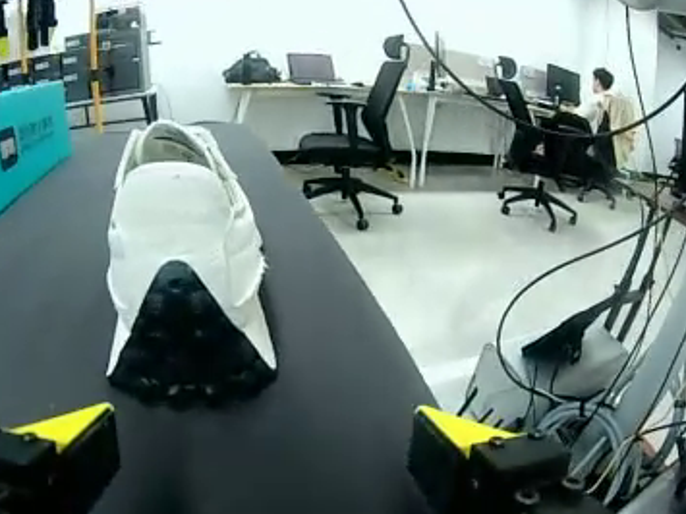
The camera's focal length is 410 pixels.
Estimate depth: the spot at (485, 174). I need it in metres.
approximately 3.743 metres
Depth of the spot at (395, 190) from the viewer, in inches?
approximately 120.4 inches
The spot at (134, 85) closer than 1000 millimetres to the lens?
no
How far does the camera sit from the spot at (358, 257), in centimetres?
approximately 203.7 centimetres
